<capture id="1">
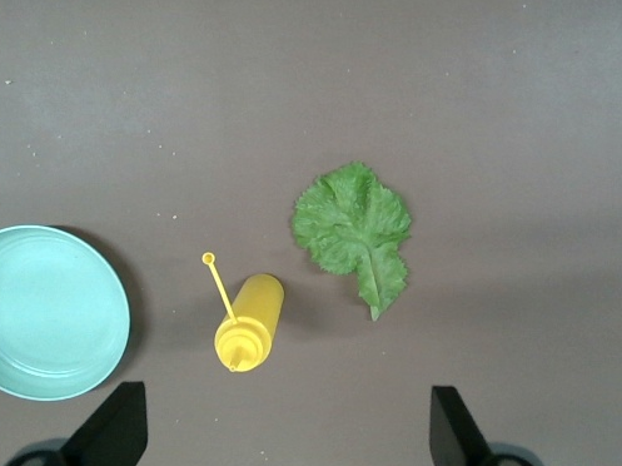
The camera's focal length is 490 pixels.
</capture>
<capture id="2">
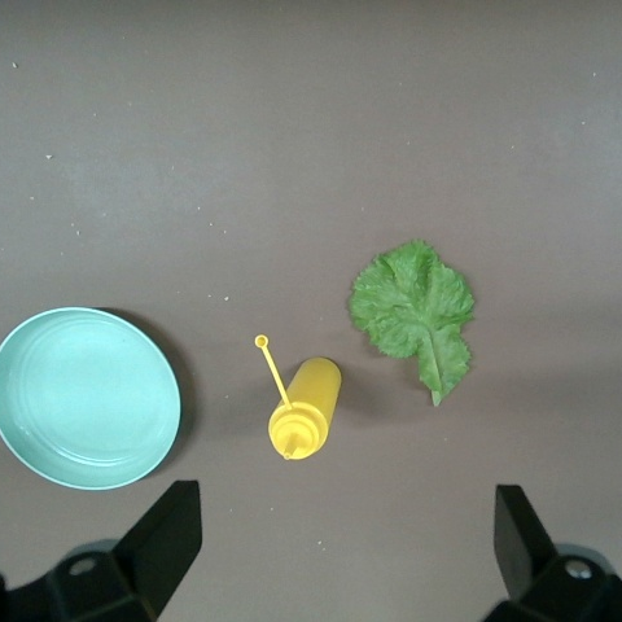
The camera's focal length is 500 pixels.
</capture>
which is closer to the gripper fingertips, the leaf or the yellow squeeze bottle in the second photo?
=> the yellow squeeze bottle
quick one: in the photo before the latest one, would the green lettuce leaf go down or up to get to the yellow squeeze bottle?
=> down
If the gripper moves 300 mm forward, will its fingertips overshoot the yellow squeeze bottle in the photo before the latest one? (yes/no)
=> yes
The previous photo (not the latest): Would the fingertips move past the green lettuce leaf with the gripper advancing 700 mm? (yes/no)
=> yes
